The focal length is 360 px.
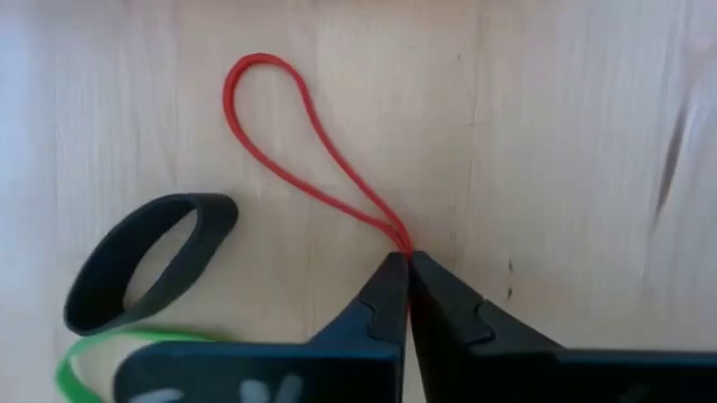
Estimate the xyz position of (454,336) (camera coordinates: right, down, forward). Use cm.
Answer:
(1.6, 2.2, 6.2)

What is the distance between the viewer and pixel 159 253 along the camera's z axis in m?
0.115

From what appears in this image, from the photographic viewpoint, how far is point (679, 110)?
8.6 centimetres

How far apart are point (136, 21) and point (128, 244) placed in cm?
6.7

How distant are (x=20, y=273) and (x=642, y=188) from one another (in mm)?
192

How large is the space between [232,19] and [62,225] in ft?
0.288

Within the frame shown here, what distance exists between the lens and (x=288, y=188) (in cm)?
10.4

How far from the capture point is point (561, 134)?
91 mm

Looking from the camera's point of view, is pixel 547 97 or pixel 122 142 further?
pixel 122 142

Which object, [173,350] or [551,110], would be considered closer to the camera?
[173,350]

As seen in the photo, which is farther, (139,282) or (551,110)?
(139,282)

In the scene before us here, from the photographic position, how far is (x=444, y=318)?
67mm

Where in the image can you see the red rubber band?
(299, 133)

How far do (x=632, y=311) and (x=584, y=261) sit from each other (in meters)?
0.017

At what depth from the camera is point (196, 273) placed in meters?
0.108

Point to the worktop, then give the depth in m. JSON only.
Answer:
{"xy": [560, 112], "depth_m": 0.091}

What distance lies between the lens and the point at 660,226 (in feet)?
0.293

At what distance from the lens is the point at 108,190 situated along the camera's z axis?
0.375 ft

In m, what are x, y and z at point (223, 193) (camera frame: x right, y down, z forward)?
(-0.041, -0.004, 0.107)
